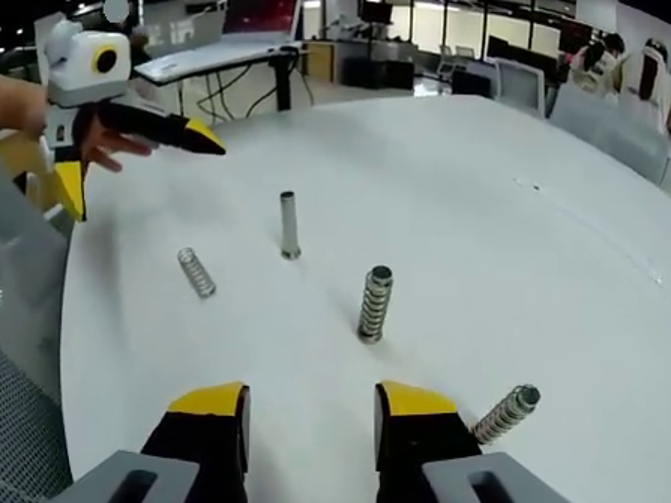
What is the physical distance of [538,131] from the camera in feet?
2.294

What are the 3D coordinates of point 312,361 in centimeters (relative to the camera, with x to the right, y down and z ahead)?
(-1.3, 6.8, 19.1)

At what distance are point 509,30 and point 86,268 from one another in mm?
6337

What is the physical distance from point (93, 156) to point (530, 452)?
43.6cm

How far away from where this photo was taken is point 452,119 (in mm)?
657

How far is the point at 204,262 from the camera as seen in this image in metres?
0.256

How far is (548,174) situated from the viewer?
45.8 centimetres

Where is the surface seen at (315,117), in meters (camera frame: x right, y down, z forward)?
(-0.034, -0.263, 0.590)

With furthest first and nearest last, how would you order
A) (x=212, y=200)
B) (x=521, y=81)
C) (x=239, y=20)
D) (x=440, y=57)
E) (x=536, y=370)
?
1. (x=440, y=57)
2. (x=521, y=81)
3. (x=239, y=20)
4. (x=212, y=200)
5. (x=536, y=370)

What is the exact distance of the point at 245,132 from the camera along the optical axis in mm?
518

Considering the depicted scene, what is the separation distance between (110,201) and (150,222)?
104 millimetres

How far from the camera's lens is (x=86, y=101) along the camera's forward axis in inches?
6.85

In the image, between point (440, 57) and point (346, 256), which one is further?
point (440, 57)

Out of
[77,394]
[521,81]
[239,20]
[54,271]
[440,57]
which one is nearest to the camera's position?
[77,394]

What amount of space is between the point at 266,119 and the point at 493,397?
0.599 meters

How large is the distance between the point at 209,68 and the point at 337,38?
506.4 centimetres

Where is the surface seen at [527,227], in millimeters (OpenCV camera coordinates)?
(223, -27, 321)

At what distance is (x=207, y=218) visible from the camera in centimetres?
30.7

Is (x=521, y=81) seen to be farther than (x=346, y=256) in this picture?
Yes

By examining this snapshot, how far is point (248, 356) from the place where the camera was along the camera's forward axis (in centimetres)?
18.9

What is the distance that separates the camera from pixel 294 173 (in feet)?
1.286

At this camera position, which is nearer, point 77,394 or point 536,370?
point 77,394

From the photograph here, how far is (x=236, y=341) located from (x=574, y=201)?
495mm
